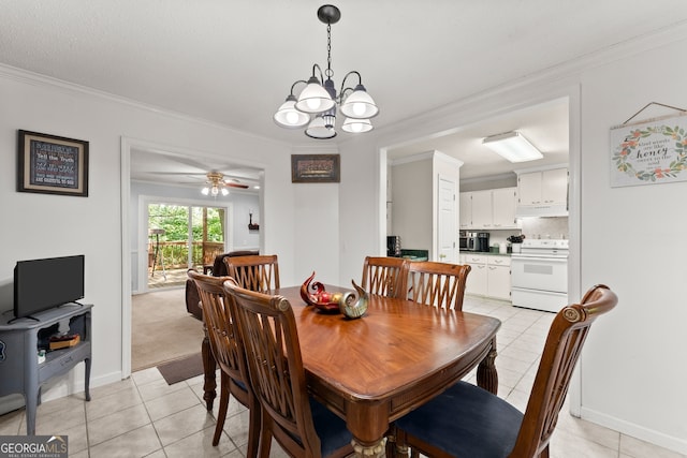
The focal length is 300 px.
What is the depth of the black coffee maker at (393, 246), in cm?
459.4
